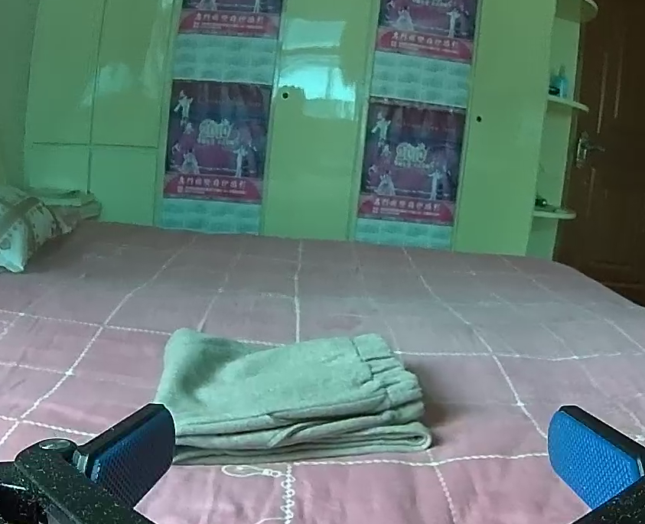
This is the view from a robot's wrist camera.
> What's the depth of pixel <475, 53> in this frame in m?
approximately 2.15 metres
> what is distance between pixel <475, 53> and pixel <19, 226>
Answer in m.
approximately 1.77 metres
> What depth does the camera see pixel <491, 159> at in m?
approximately 2.26 metres
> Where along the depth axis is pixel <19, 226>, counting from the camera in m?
approximately 1.15 metres
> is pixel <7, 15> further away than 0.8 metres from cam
yes
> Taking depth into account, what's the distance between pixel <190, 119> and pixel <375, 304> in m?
approximately 1.31 metres
